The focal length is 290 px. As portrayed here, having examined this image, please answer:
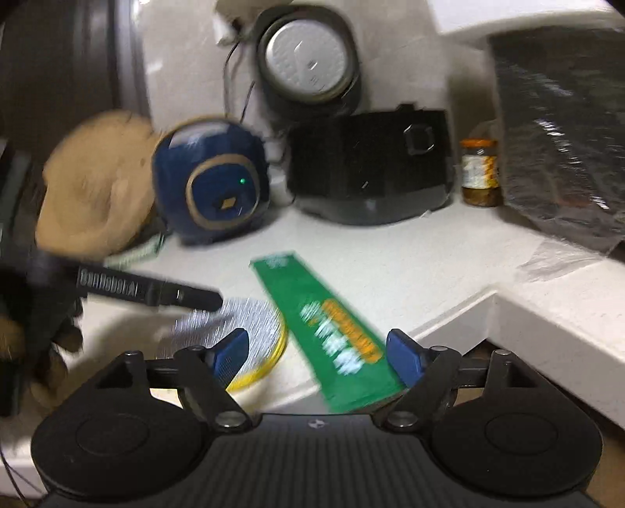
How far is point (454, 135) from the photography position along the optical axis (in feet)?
1.656

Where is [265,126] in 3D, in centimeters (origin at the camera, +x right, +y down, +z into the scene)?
(-12.3, -33.2, 63.8)

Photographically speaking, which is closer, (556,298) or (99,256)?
(556,298)

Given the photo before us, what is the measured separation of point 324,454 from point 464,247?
1.042ft

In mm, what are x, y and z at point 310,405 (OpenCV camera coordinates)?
(-4, 86, 165)

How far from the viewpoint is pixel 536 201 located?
0.284 metres

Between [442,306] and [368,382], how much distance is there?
10.6 cm

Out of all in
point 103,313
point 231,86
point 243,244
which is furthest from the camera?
point 231,86

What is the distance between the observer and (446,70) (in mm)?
452

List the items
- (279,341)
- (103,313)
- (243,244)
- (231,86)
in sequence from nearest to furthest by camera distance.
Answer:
(279,341) < (103,313) < (243,244) < (231,86)

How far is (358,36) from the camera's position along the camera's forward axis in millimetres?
611

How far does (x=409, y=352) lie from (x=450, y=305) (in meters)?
0.135

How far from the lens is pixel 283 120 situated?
56.7cm

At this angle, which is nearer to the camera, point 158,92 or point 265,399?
point 265,399

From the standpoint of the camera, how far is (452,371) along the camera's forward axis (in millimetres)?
78

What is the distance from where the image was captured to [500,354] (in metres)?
0.083

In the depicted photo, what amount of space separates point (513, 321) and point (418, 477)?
0.219m

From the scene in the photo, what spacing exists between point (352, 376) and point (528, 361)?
163mm

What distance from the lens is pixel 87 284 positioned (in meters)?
0.123

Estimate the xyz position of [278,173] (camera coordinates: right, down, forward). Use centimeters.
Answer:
(-9.1, -21.7, 66.5)

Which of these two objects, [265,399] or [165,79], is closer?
[265,399]

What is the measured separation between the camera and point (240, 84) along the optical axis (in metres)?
0.582

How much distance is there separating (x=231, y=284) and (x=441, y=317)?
22.8cm
